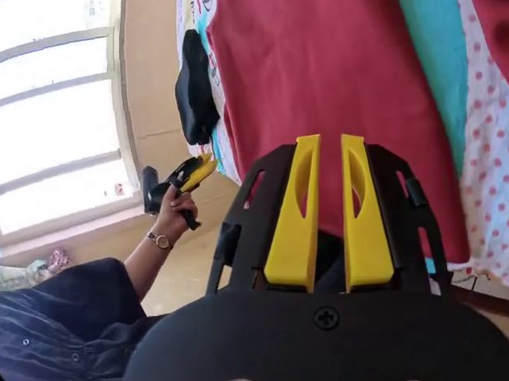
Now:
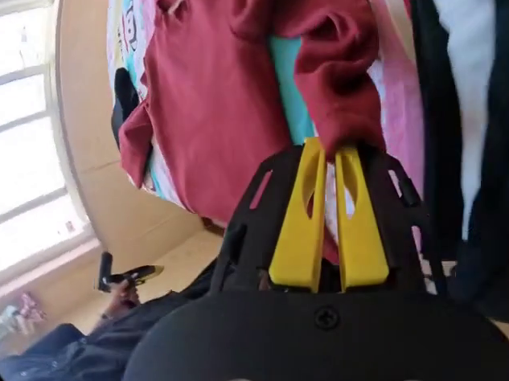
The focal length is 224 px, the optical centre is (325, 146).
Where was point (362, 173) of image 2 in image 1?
moved
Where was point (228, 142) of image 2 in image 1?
[330, 116]
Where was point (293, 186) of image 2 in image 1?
moved
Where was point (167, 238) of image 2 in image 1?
[216, 214]
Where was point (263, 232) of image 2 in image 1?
on the gripper
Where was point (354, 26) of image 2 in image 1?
out of view
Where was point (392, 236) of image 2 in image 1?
on the gripper
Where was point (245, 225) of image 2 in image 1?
on the gripper
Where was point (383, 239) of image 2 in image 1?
on the gripper
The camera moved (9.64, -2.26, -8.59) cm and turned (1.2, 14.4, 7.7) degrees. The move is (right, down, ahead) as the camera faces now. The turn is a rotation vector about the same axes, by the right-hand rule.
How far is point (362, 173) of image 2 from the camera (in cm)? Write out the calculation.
In image 1: it moved, so can't triangulate
Estimated depth ~ 9.5 cm
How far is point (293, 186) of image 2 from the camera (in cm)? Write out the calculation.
In image 1: it moved, so can't triangulate
Estimated depth ~ 8.9 cm
